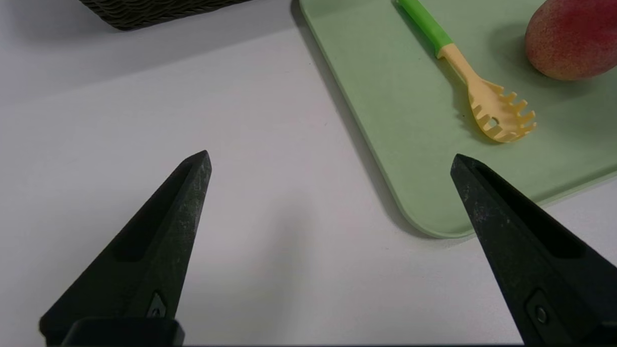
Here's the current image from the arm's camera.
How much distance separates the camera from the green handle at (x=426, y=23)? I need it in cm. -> 28.4 cm
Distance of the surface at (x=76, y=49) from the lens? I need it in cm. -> 28.4 cm
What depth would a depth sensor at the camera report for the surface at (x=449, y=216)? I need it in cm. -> 23.0 cm
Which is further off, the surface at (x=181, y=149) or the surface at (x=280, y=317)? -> the surface at (x=181, y=149)
